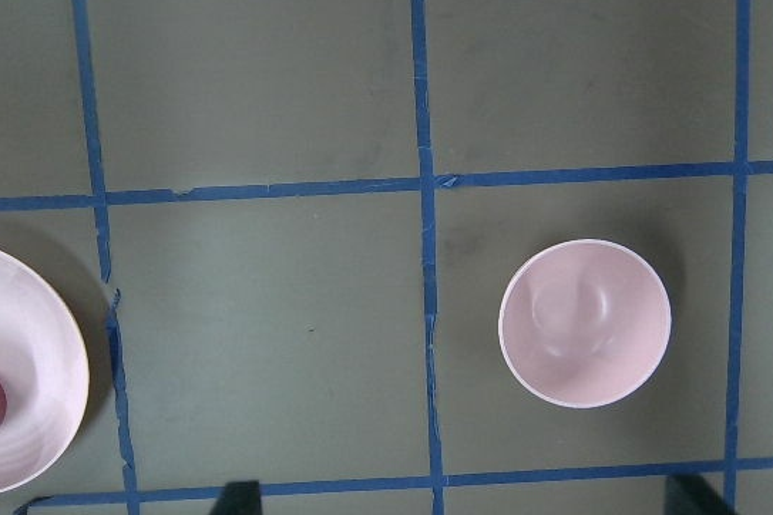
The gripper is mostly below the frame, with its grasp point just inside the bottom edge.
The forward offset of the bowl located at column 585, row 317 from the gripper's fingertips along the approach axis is 348 millimetres.
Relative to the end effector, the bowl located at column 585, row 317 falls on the right.
